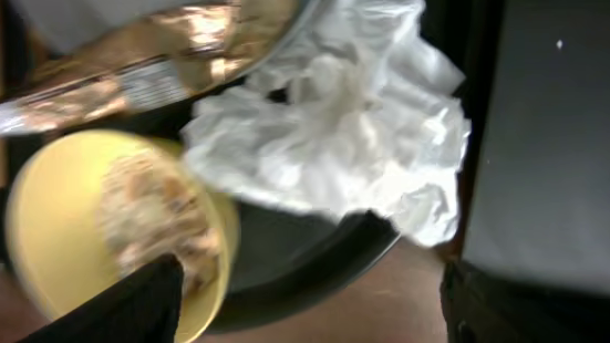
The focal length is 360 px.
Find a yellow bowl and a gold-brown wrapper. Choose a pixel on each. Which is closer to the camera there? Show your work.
Yellow bowl: at (62, 258), depth ≈ 19.6 cm
Gold-brown wrapper: at (185, 49), depth ≈ 17.3 cm
Depths: 17.3 < 19.6
Closer to the camera: gold-brown wrapper
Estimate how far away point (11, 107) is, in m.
0.177
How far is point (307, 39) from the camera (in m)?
0.166
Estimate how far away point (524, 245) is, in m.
0.185
